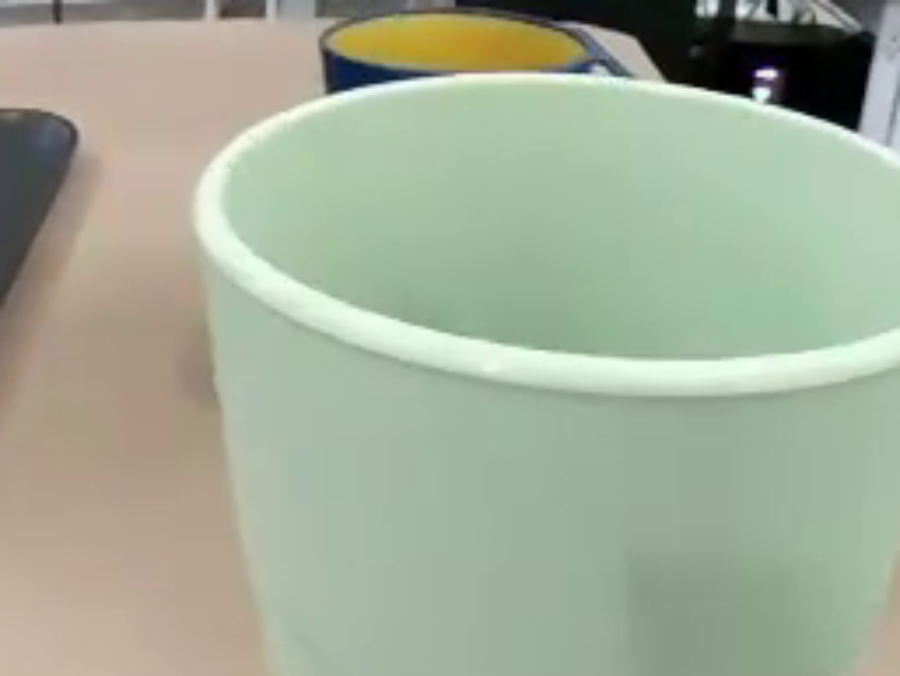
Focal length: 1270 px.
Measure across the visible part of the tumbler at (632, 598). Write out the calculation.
Actual span ≈ 7.0 cm
Opposite edges: (266, 650), (894, 562)
Span in the image = √((894 - 266)² + (650 - 562)²) = 634 px
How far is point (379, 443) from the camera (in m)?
0.108
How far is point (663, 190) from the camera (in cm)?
17.4
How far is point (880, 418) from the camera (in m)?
0.114
